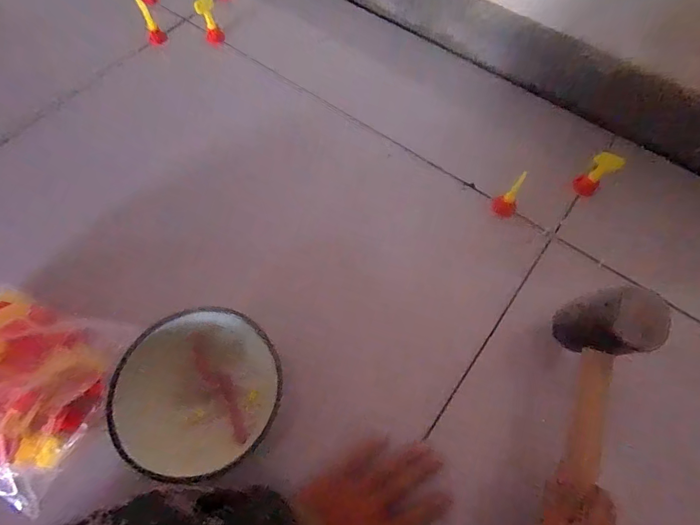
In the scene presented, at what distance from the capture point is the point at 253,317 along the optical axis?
53.4 centimetres

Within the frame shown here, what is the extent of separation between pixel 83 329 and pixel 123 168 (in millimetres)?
531

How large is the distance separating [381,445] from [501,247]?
1.133 feet

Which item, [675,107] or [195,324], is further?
[675,107]

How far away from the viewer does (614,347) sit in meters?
0.363

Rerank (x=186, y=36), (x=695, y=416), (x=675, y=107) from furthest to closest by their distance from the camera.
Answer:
(x=186, y=36) > (x=675, y=107) > (x=695, y=416)

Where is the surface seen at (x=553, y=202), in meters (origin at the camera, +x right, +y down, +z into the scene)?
(0.436, -0.128, 0.808)

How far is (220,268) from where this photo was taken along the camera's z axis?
0.537 meters

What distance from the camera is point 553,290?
559mm

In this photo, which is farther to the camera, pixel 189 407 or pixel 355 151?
pixel 355 151

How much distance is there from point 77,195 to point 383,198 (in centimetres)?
66.2

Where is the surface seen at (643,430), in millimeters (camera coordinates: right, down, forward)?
(415, 237, 538)

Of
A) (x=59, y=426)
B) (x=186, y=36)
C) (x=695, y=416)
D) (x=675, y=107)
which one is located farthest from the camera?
(x=186, y=36)

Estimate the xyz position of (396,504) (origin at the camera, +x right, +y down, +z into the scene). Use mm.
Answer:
(51, 263, 420)

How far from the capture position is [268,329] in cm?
54.9

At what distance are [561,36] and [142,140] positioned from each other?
860 mm

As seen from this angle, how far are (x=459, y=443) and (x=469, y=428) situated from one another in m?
0.026

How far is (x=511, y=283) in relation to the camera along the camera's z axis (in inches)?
23.36

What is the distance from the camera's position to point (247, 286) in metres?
0.546

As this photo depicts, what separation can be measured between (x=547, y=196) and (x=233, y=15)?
0.803m

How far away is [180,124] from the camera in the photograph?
0.882 metres

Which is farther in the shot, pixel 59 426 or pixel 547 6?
pixel 547 6

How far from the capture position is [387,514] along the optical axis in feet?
1.364
